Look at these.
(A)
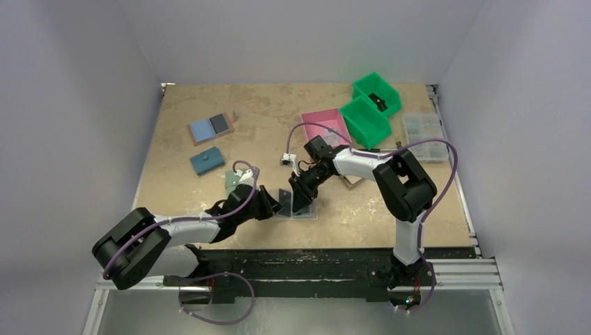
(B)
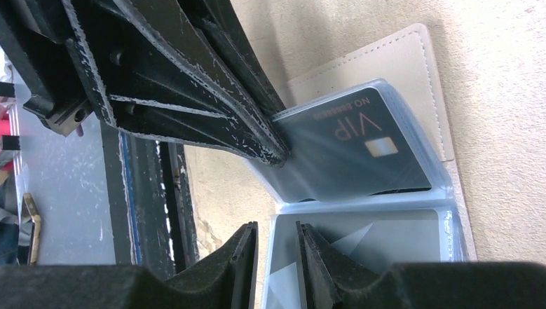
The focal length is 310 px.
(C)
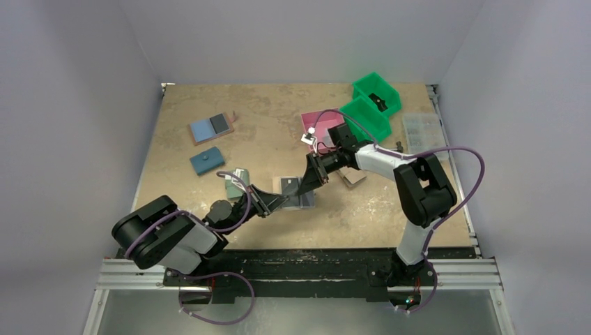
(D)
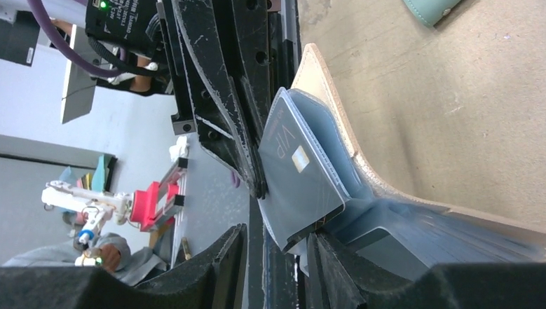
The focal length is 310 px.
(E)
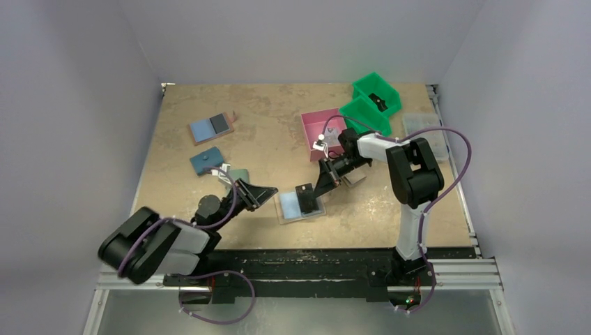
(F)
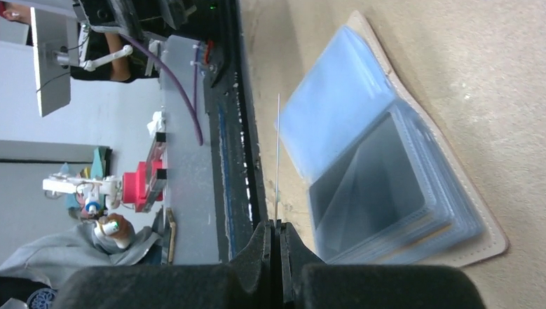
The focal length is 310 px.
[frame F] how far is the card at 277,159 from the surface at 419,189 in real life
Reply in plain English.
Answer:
About 17.6 cm.
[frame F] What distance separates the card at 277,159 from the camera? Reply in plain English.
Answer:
It's about 29.6 cm away.
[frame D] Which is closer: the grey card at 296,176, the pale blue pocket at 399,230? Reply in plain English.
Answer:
The pale blue pocket.
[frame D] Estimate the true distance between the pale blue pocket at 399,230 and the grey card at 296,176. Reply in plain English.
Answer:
They're about 4.6 cm apart.
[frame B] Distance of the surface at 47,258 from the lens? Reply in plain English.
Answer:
I'd say 50.6 cm.
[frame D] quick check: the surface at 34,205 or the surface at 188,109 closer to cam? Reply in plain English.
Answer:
Closer: the surface at 188,109
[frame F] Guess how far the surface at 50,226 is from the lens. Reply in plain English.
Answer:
The camera is 250.8 cm from the surface at 50,226.
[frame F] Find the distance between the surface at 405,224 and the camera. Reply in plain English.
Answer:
Its depth is about 13.5 cm.
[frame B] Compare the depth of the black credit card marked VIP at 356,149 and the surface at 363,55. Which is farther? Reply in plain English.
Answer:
The surface at 363,55 is deeper.
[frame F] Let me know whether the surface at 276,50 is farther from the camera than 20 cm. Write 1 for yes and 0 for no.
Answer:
1
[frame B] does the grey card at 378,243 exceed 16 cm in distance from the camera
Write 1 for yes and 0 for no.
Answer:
0
